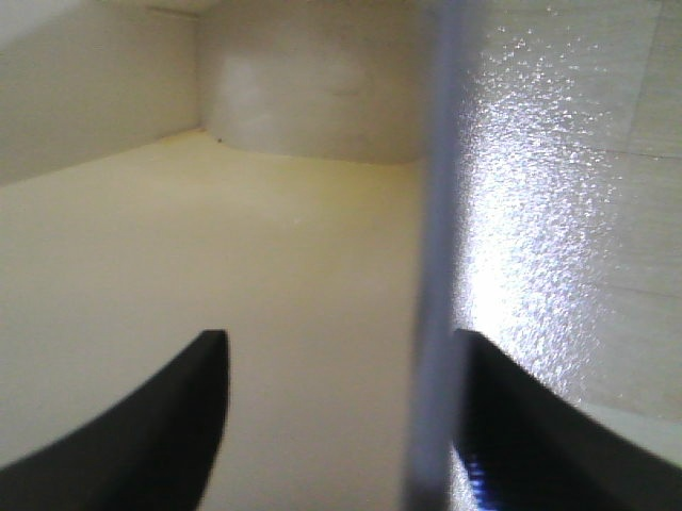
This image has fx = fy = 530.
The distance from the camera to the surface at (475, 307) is 56 centimetres.
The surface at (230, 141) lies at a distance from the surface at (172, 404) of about 48 centimetres.
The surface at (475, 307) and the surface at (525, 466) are 50 centimetres apart.
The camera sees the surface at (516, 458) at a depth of 8 centimetres.
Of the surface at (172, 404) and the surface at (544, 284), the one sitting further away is the surface at (544, 284).
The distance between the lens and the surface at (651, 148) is 49 centimetres.
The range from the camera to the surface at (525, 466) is 7 centimetres.
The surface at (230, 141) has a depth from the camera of 54 centimetres.
